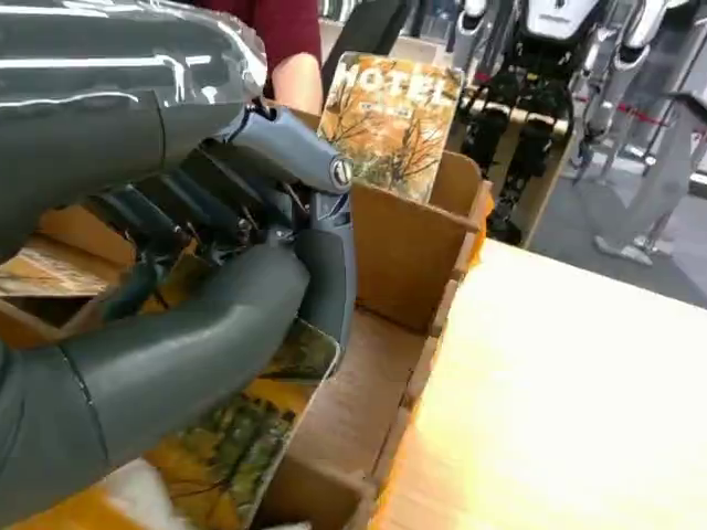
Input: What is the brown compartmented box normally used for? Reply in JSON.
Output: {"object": "brown compartmented box", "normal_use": "storing and organising items"}
Input: Estimate depth: the surface at 548,138. A rough figure will do. Spell it out.
Output: Seventy-three inches
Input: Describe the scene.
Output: A dark grey robotic hand reaches into a brown box with compartments, next to a pale, brightly lit tabletop. Printed cards with orange autumn-like pictures are in and around the box, one of them reading "MOTEL". Behind it are a person in a dark red top and what look like humanoid robots standing on a grey floor.
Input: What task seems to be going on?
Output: Handling or sorting printed cards
